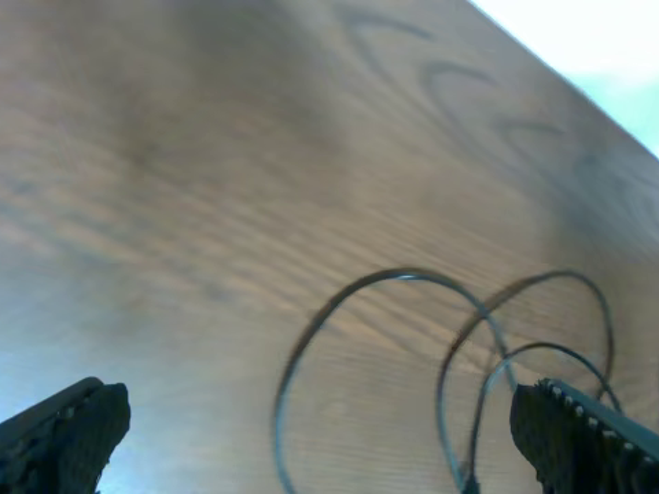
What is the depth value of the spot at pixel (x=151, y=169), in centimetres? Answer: It's roughly 28.3 cm from the lens.
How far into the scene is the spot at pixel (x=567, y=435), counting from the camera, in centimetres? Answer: I'd estimate 8.4 cm.
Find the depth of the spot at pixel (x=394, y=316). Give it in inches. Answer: Depth: 14.9 in.
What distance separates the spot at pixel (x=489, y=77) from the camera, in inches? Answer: Looks like 17.7 in.
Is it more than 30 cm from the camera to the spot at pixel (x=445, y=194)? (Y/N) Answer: Y
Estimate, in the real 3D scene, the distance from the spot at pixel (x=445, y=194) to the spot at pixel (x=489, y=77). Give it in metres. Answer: They're about 0.138 m apart.
